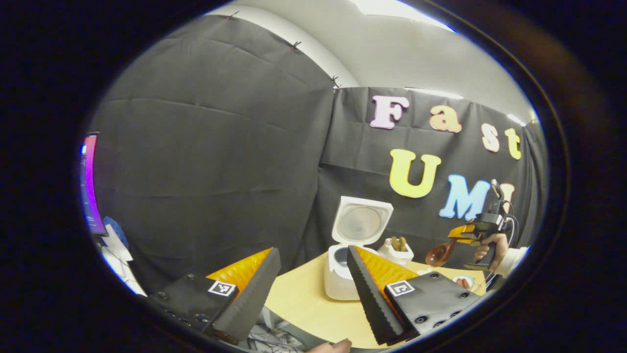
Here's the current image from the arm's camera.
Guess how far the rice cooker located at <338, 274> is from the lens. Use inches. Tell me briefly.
Depth: 17.2 inches.

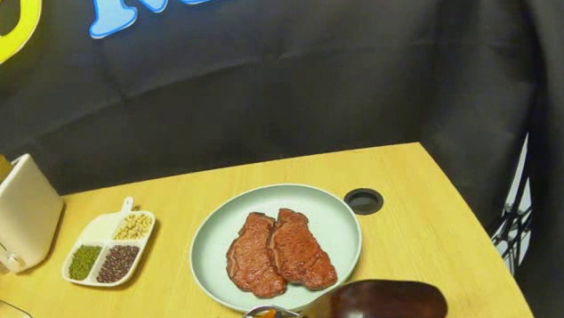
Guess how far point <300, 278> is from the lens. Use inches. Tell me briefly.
Depth: 10.1 inches.

